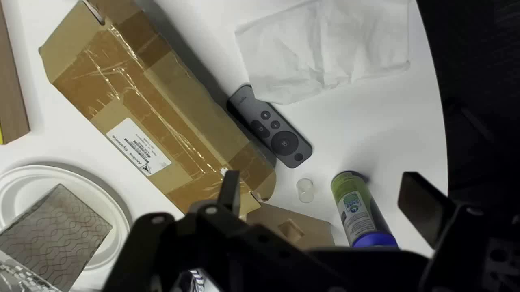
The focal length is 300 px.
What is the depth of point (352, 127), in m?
0.416
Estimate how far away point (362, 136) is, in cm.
42.1
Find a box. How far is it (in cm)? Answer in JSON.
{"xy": [116, 70], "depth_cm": 32.4}
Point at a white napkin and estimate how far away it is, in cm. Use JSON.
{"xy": [331, 43], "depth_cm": 36.6}
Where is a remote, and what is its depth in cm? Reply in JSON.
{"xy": [268, 124], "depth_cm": 41.3}
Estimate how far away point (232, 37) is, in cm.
36.9
